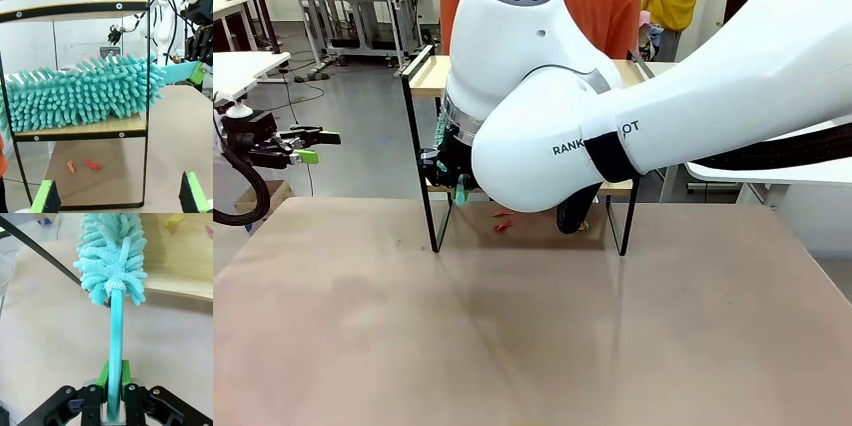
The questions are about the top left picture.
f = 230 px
From the viewpoint of this photo, the shelf seen at x=69, y=133 is 32.8 centimeters away.
Of the duster seen at x=76, y=94 and point x=15, y=204, the more remote from the camera is point x=15, y=204.
Point x=123, y=72 and point x=66, y=38 sit about 323.5 centimeters from each other.
The range from the camera to point x=123, y=72 is 31.7 centimeters.
The z-distance from the camera to point x=191, y=7 is 36.4 centimeters.
The camera's distance to point x=93, y=189 comes out to 43.9 centimeters.
In this photo, of point x=66, y=38 and point x=198, y=1, the more distant one is point x=66, y=38.
